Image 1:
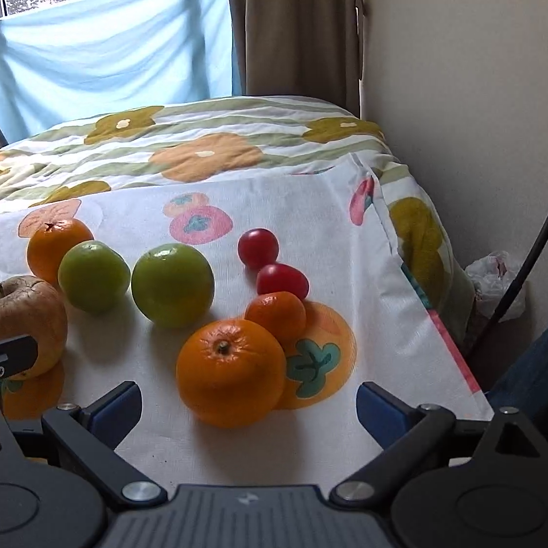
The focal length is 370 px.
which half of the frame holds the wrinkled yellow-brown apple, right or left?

left

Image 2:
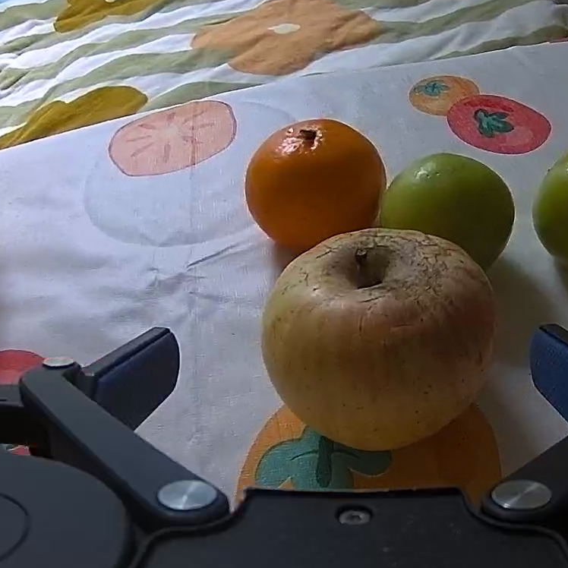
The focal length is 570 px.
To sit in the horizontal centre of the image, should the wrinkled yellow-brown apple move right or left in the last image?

left

